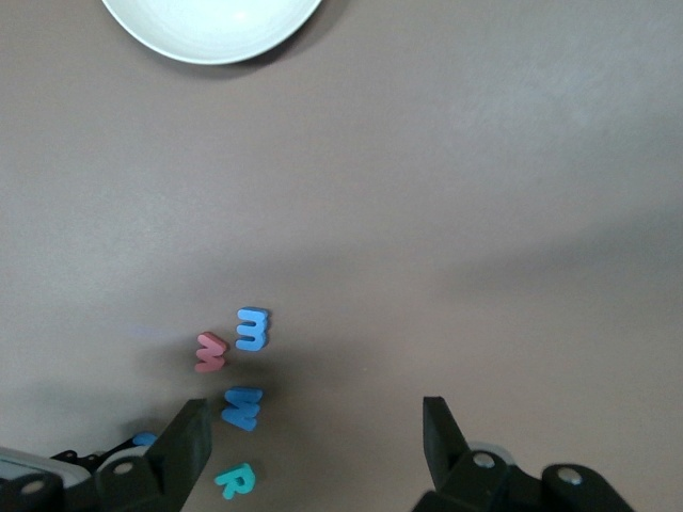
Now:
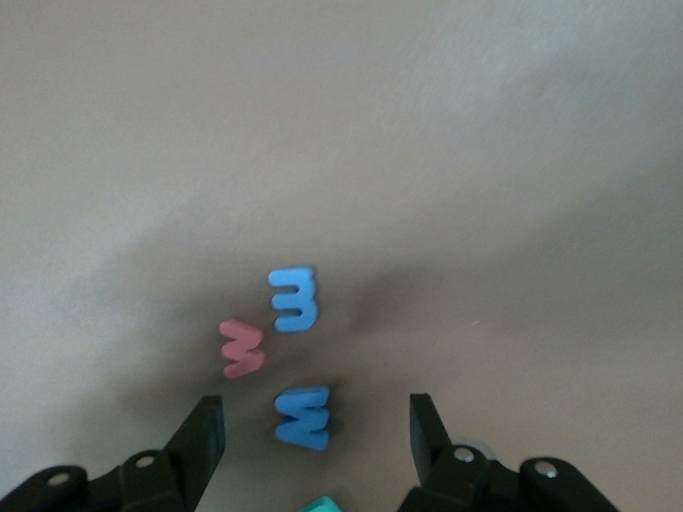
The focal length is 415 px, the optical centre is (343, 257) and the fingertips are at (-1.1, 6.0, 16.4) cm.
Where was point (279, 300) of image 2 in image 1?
[241, 328]
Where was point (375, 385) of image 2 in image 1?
[294, 394]
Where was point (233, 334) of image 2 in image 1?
[206, 344]
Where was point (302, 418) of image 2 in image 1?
[241, 408]
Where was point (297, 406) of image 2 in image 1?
[240, 399]
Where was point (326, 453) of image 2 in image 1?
[252, 433]
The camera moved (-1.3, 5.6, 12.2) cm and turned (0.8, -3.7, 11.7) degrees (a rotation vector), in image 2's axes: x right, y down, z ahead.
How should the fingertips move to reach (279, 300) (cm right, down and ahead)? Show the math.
In image 1: (241, 328)
Lens distortion: small
Corrected for the turn = (241, 328) rotated by (-0.8, 3.7, -11.7) degrees = (285, 349)
Disparity in y = 349 - 300 = 49 px
Pixels from centre = 349 - 257 = 92 px
Depth = (focal length · move down - pixels from centre · move ahead) / disparity = (415 · 5.6 - 92 · 12.2) / 49 = (2324 - 1122.4) / 49 = 1201.6 / 49 = 24.5 cm
Right of the camera = (x - centre x) · depth / focal length = (279 - 343) · 24.5 / 415 = -3.8 cm
Down from the camera = (y - centre y) · depth / focal length = (300 - 257) · 24.5 / 415 = 2.5 cm
Offset = (right, down, depth) - fingertips = (-3.8, 2.5, 24.5) - (-1.1, 6.0, 16.4) = (-2.7, -3.5, 8.1) cm
Between the fingers? no
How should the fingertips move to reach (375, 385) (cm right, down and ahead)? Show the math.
In image 1: (294, 394)
Lens distortion: small
Corrected for the turn = (294, 394) rotated by (-0.8, 3.7, -11.7) degrees = (350, 404)
Disparity in x = 350 - 375 = -25 px
Pixels from centre = 350 - 343 = 7 px
Depth = (focal length · move right - pixels from centre · move ahead) / disparity = (415 · (-1.3) - 7 · 12.2) / (-25) = (-539.5 - 85.4) / (-25) = -624.9 / (-25) = 25.0 cm
Right of the camera = (x - centre x) · depth / focal length = (375 - 343) · 25.0 / 415 = 1.9 cm
Down from the camera = (y - centre y) · depth / focal length = (385 - 257) · 25.0 / 415 = 7.7 cm
Offset = (right, down, depth) - fingertips = (1.9, 7.7, 25.0) - (-1.1, 6.0, 16.4) = (3.0, 1.7, 8.6) cm
Between the fingers? no
